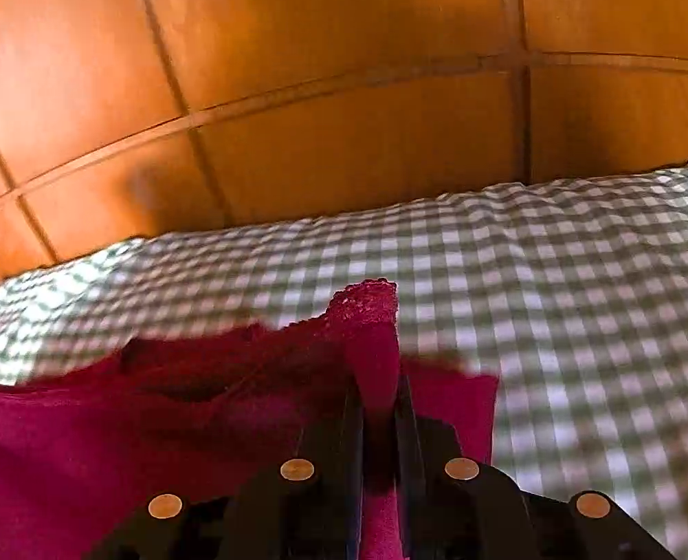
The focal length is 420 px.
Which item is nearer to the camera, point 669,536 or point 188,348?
point 669,536

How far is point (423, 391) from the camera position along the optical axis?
10.33 inches

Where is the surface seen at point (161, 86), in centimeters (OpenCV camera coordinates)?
(-22.6, -23.4, 44.9)

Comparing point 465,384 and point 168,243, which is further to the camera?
point 168,243

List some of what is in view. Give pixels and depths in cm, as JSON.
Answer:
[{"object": "panelled wooden wardrobe", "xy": [309, 31], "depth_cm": 39.7}]

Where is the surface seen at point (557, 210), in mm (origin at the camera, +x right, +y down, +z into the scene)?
(211, -70, 384)

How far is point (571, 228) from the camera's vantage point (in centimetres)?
36.2

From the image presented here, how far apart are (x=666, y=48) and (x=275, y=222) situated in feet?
1.794

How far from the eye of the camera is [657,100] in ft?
1.254

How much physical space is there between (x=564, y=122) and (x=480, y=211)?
0.563 feet

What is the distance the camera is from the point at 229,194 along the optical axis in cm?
53.7

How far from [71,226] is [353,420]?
68.4cm

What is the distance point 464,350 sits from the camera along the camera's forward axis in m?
0.296

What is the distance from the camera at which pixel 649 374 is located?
0.788 feet

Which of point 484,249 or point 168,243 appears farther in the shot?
point 168,243

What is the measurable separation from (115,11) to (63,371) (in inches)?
16.21

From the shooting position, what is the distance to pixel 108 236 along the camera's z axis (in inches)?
23.54

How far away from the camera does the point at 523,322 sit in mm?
298
